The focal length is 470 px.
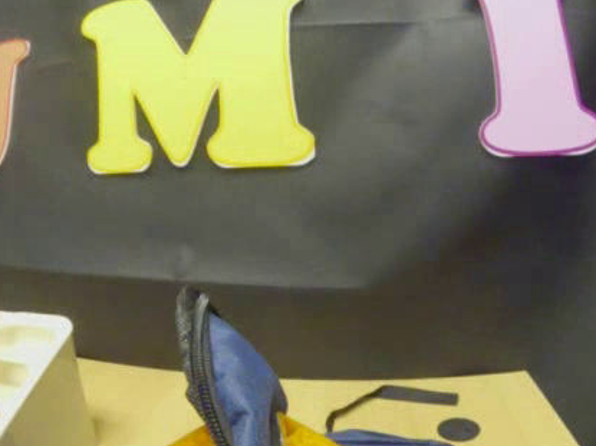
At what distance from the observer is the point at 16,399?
332 mm

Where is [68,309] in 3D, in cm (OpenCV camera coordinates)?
(-37.8, 15.9, 70.4)

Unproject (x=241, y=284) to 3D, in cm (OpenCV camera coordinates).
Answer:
(-7.5, 9.4, 63.3)

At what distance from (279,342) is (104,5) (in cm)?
65.3

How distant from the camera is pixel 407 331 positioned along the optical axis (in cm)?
62.0

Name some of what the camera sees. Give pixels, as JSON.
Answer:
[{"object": "cream bookshelf", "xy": [13, 390]}]

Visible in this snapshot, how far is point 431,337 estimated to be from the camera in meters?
0.62

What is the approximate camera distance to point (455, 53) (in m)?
0.53

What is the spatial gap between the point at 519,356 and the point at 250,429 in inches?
24.26

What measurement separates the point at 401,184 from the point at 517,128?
164mm

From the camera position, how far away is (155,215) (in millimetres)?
649

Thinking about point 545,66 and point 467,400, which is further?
point 467,400

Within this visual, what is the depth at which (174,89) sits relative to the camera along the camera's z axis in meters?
0.62

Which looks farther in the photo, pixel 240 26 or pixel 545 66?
pixel 240 26

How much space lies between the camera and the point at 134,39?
62.9 cm

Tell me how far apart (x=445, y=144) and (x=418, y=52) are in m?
0.14

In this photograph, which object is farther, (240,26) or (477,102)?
(240,26)

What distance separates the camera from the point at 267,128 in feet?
1.98
